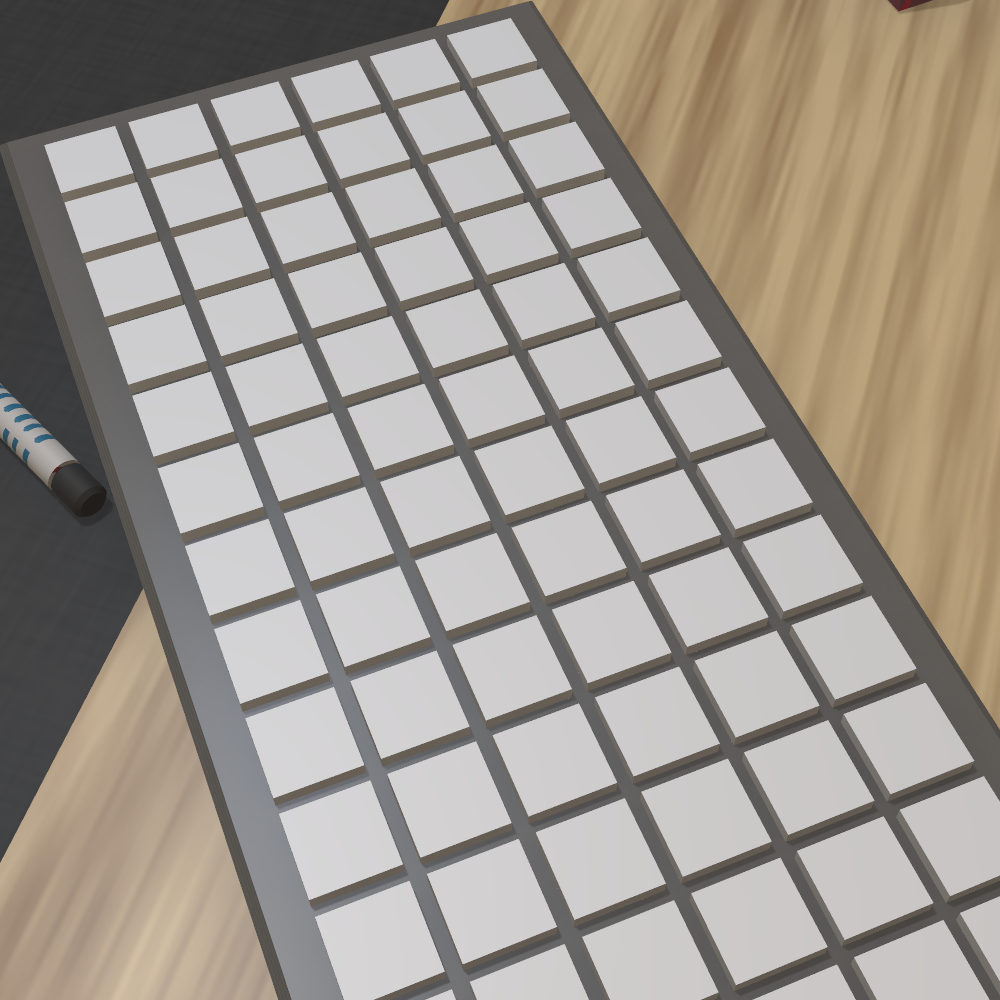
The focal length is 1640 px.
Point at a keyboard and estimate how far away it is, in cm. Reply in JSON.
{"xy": [502, 552], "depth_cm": 30.0}
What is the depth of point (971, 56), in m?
0.40
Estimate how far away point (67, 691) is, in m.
0.31
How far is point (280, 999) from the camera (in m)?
0.26
